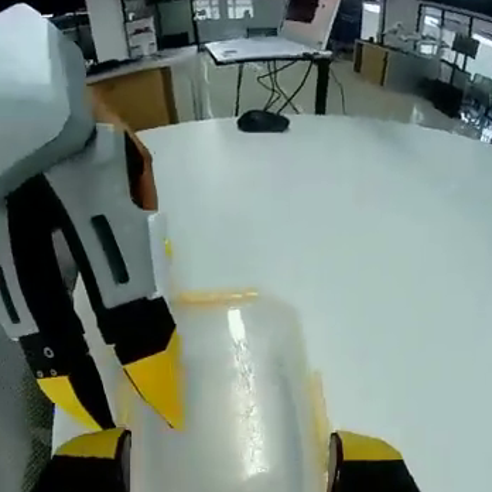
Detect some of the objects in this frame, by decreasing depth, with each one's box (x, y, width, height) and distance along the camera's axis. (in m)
wooden cabinet: [353, 41, 36, 45]; 3.223 m
wooden cabinet: [90, 66, 88, 65]; 1.568 m
white desk: [86, 45, 112, 40]; 1.380 m
white desk: [205, 37, 127, 79]; 0.521 m
black computer mouse: [238, 110, 52, 23]; 0.498 m

